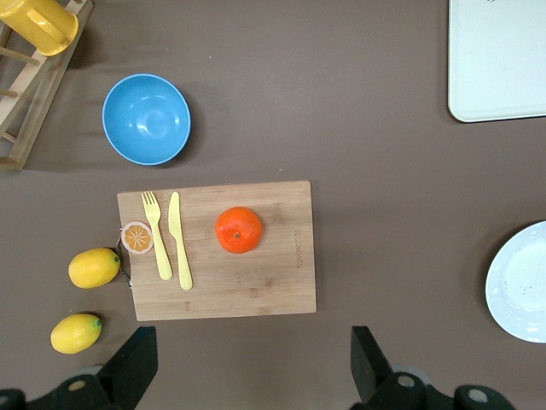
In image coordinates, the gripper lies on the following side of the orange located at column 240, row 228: right.
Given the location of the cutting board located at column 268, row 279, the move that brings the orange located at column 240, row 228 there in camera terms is 4.2 cm to the right, 9.5 cm down and 7.3 cm forward.
